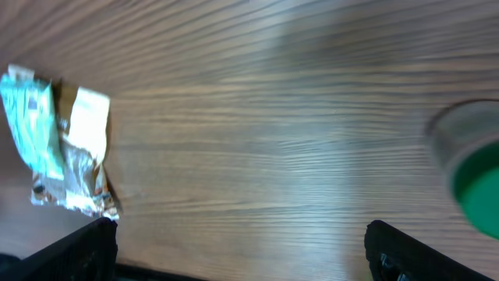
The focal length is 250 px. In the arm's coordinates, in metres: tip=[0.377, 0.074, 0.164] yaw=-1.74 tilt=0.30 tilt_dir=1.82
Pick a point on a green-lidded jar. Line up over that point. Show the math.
Green-lidded jar: pixel (463, 129)
Going straight down, the gripper lands at: (297, 85)
Error right in the image ~ 0.126 m
Error up in the image ~ -0.010 m
Image right, in the arm's axes = (cos(yaw), sin(yaw)) = (cos(-1.74), sin(-1.74)) = (-0.168, -0.986)
Image up, in the arm's axes = (-sin(yaw), cos(yaw)) = (0.986, -0.168)
Move = error right * image right + error up * image up = 0.126 * (-0.168, -0.986) + (-0.010) * (0.986, -0.168) = (-0.031, -0.123) m
New position = tip + move = (0.377, 0.074) + (-0.031, -0.123) = (0.346, -0.049) m
Length of the move = sqrt((-0.031)**2 + (-0.123)**2) = 0.127 m
Lined up before the move (within 0.02 m)? 0.127 >= 0.02, so no
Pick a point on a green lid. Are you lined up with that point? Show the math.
Green lid: pixel (477, 175)
Going straight down, the gripper lands at: (297, 85)
Error right in the image ~ 0.119 m
Error up in the image ~ -0.017 m
Image right, in the arm's axes = (cos(yaw), sin(yaw)) = (cos(-1.74), sin(-1.74)) = (-0.168, -0.986)
Image up, in the arm's axes = (-sin(yaw), cos(yaw)) = (0.986, -0.168)
Move = error right * image right + error up * image up = 0.119 * (-0.168, -0.986) + (-0.017) * (0.986, -0.168) = (-0.037, -0.114) m
New position = tip + move = (0.377, 0.074) + (-0.037, -0.114) = (0.340, -0.040) m
Length of the move = sqrt((-0.037)**2 + (-0.114)**2) = 0.120 m
Lined up (within 0.02 m)? 0.120 >= 0.02, so no
